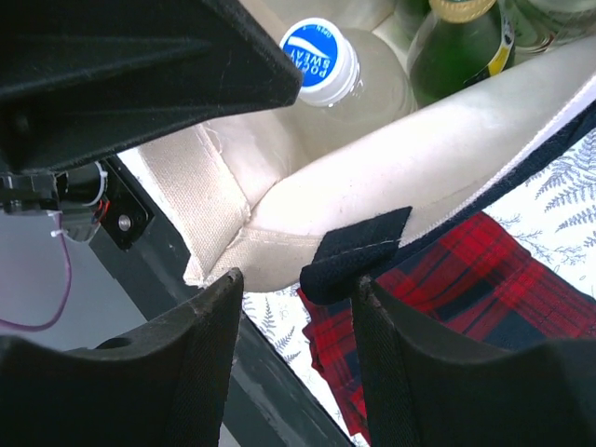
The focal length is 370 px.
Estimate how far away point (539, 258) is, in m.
0.299
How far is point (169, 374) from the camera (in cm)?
6.5
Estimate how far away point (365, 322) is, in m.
0.109
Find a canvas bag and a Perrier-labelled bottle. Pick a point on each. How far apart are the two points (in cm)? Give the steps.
Canvas bag: at (253, 202), depth ~ 14.9 cm
Perrier-labelled bottle: at (462, 46), depth ~ 18.0 cm
Gap across the image ~ 12.8 cm
Depth gap = 18.0 - 14.9 = 3.1 cm
Total distance = sqrt(gap across the image**2 + depth gap**2) = sqrt(12.8**2 + 3.1**2) = 13.2 cm
